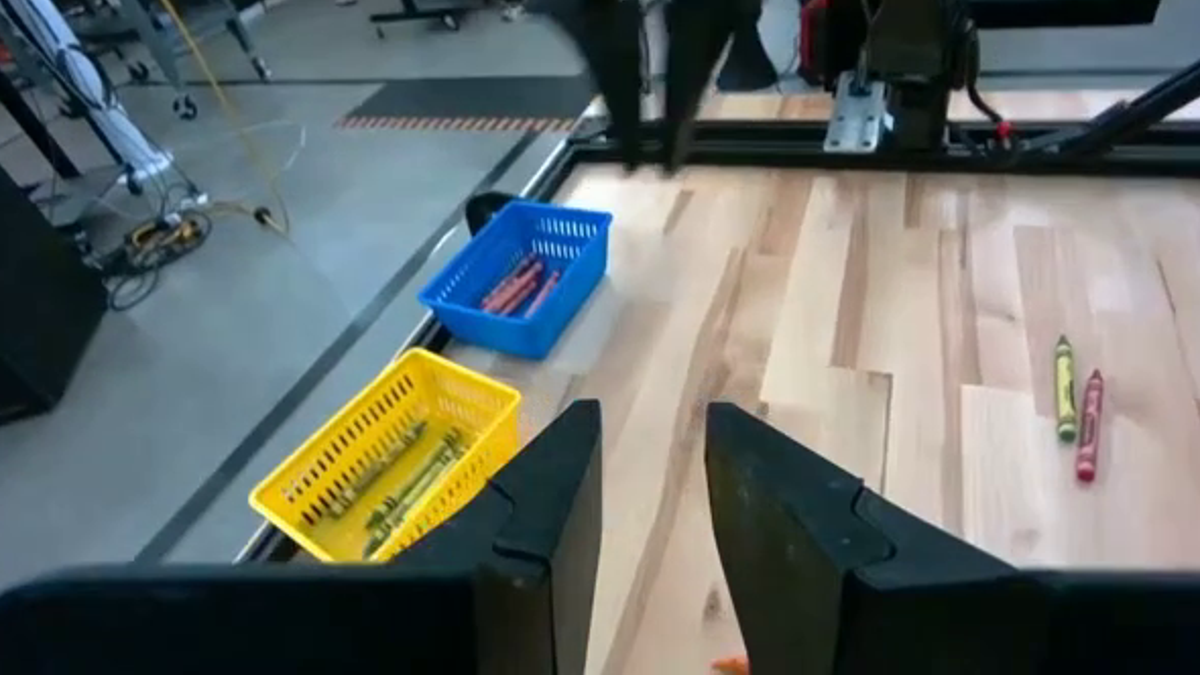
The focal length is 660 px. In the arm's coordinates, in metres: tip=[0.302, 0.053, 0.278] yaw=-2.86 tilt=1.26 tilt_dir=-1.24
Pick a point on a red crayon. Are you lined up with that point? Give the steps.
Red crayon: at (1089, 438)
Going straight down, the gripper lands: below the picture
Gap right in the picture ≈ 0.252 m
Gap up in the picture ≈ 0.195 m
Picture right, in the arm's axes = (cos(yaw), sin(yaw)) = (cos(-2.86), sin(-2.86)) = (-0.961, -0.278)
Picture up, in the arm's axes = (-sin(yaw), cos(yaw)) = (0.278, -0.961)
Move = gap right * picture right + gap up * picture up = 0.252 * (-0.961, -0.278) + 0.195 * (0.278, -0.961) = (-0.188, -0.257) m
Goal = tip + move = (0.302, 0.053) + (-0.188, -0.257) = (0.114, -0.204) m
Length of the move = sqrt((-0.188)^2 + (-0.257)^2) = 0.318 m
Lined up (within 0.02 m)? 0.318 >= 0.02, so no
